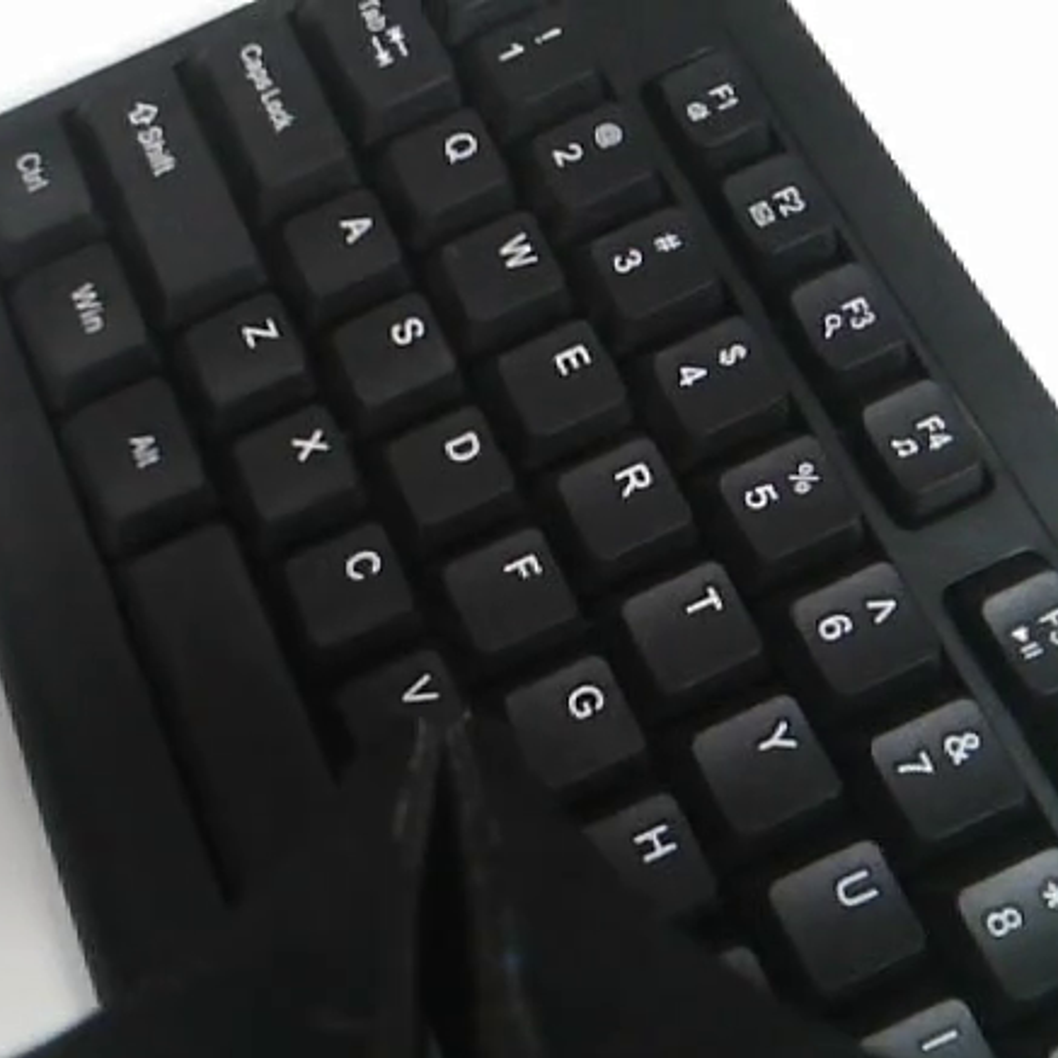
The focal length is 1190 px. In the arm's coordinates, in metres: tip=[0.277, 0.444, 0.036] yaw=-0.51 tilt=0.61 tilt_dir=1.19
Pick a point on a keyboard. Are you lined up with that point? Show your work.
Keyboard: pixel (475, 461)
Going straight down, the gripper lands at: (450, 862)
Offset right in the picture ~ 0.002 m
Offset up in the picture ~ 0.053 m
Picture right, in the arm's axes = (cos(yaw), sin(yaw)) = (cos(-0.51), sin(-0.51)) = (0.873, -0.488)
Picture up, in the arm's axes = (-sin(yaw), cos(yaw)) = (0.488, 0.873)
Move = offset right * picture right + offset up * picture up = 0.002 * (0.873, -0.488) + 0.053 * (0.488, 0.873) = (0.028, 0.045) m
Goal = tip + move = (0.277, 0.444) + (0.028, 0.045) = (0.305, 0.489) m
Distance to move = sqrt(0.028**2 + 0.045**2) = 0.053 m
Lined up (within 0.02 m)? 0.053 >= 0.02, so no
